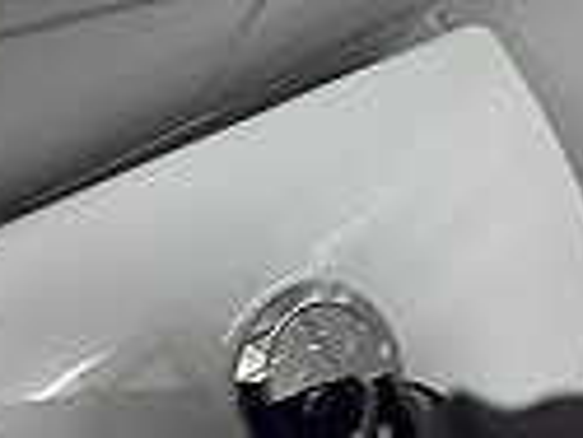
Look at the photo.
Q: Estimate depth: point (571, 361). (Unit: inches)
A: 7.5
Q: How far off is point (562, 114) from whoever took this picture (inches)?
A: 10.6
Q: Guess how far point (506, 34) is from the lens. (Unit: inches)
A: 10.8
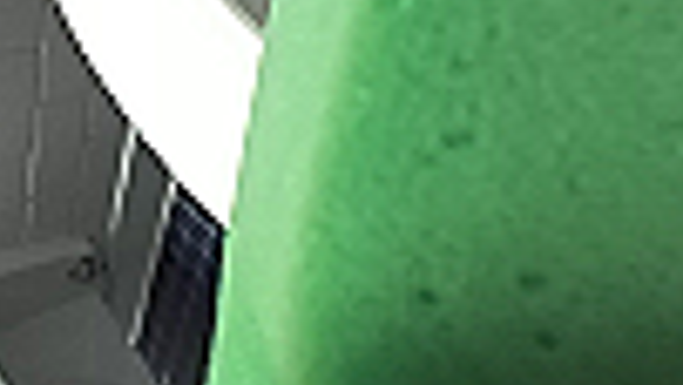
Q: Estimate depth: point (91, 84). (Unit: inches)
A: 29.9
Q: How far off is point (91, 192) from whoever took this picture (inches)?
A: 34.6
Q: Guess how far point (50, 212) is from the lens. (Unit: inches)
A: 32.9
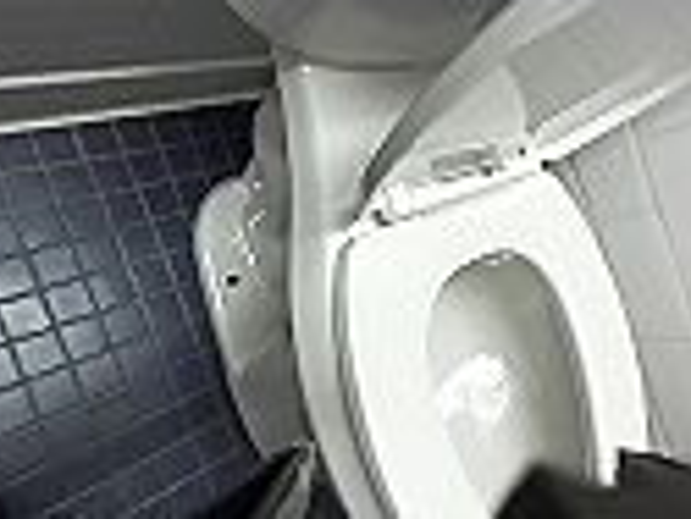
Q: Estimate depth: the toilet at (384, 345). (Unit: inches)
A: 14.5
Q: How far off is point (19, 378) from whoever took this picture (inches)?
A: 24.6
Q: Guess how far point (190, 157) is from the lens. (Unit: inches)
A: 30.9
